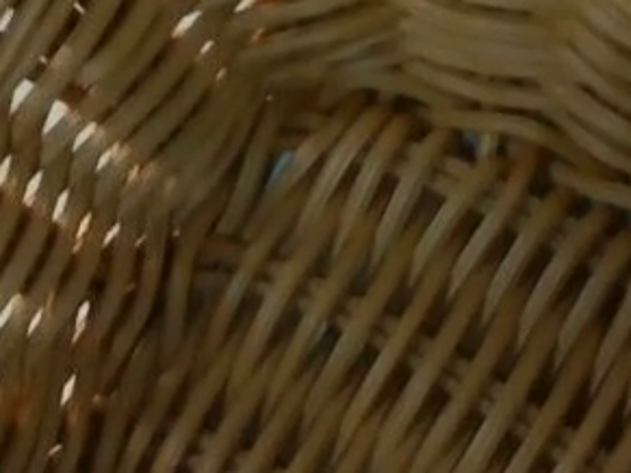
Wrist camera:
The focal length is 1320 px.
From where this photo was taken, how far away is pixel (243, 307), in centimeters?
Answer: 18.0 cm
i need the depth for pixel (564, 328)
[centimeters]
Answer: 17.3 cm
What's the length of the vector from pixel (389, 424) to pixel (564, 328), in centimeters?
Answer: 2.6 cm
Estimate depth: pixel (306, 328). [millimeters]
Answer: 178 mm
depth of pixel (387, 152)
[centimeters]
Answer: 17.8 cm
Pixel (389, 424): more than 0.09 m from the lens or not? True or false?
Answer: true
